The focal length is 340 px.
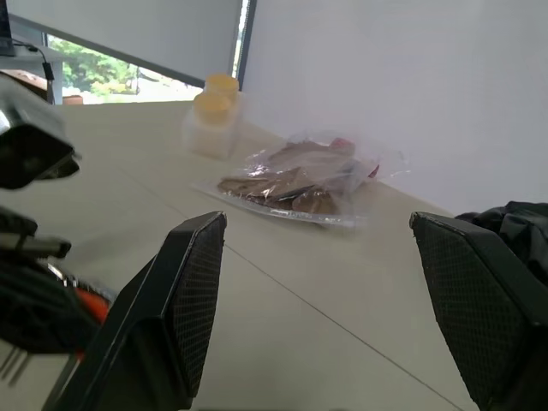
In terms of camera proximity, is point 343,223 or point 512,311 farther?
point 343,223

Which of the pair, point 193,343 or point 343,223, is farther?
point 343,223

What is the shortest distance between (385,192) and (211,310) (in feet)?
1.825

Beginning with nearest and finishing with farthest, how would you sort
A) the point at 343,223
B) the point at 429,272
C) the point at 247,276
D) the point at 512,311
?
the point at 512,311
the point at 429,272
the point at 247,276
the point at 343,223

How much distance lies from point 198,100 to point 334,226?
1.053ft

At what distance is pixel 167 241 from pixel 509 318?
0.226ft

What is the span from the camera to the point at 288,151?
56.3cm

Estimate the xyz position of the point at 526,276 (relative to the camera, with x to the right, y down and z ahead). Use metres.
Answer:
(0.048, 0.013, 0.063)

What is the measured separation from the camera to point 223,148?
1.944ft

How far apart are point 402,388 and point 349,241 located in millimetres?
195

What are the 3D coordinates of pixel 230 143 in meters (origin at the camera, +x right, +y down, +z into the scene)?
(-0.072, -0.112, 0.618)

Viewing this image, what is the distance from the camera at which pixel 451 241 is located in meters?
0.079

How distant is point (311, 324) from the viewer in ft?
0.957

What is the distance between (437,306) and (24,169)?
164 mm

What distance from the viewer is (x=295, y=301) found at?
0.312 metres

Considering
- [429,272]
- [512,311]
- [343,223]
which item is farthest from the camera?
[343,223]

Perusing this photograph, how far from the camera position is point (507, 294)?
0.060 m

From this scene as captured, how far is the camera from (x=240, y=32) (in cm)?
96.3

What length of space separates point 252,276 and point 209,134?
0.314m

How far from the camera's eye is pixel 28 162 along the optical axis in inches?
5.65

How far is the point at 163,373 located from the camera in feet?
0.205

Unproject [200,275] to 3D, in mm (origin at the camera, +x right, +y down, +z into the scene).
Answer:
(-15, 16, 75)

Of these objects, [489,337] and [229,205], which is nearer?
[489,337]
